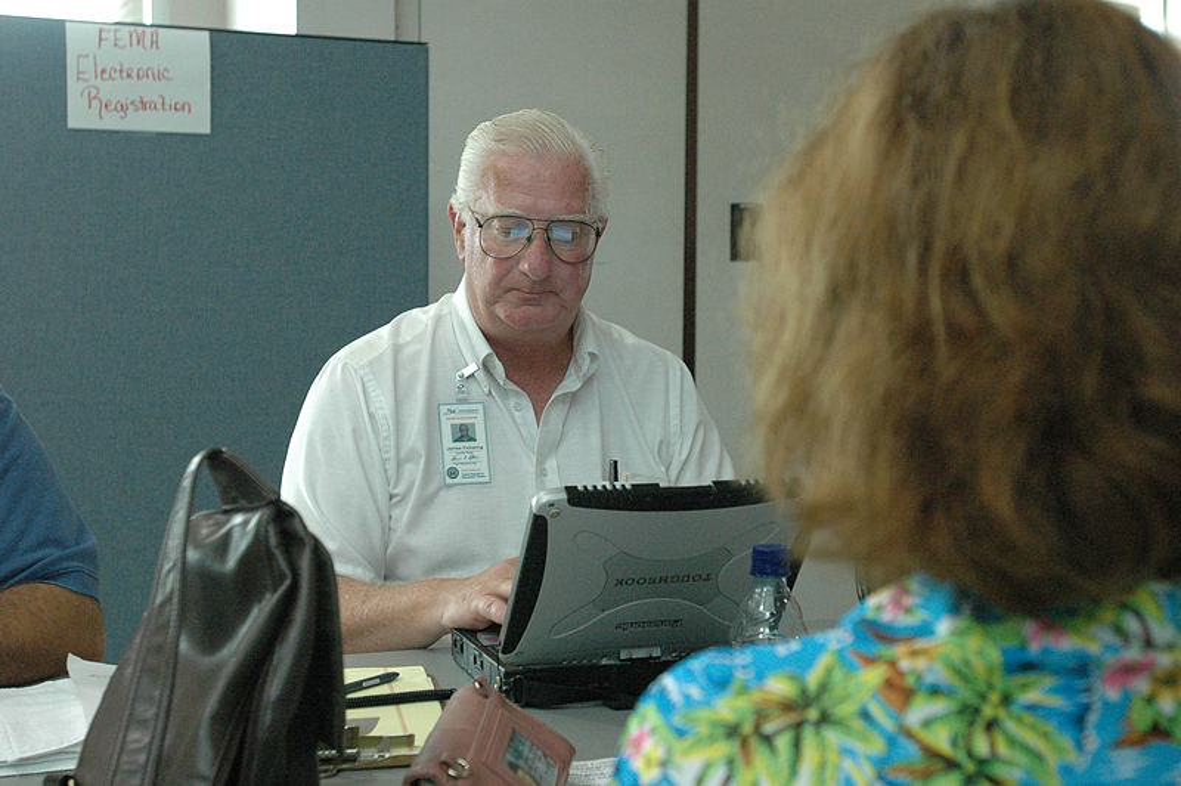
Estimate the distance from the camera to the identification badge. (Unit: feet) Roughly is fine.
7 ft.

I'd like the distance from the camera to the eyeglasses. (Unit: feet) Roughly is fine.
7 ft.

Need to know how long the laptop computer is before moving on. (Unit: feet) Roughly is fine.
1 ft.

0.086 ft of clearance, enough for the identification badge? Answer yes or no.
No.

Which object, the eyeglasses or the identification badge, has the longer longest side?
The eyeglasses.

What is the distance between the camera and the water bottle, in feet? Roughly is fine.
5 ft.

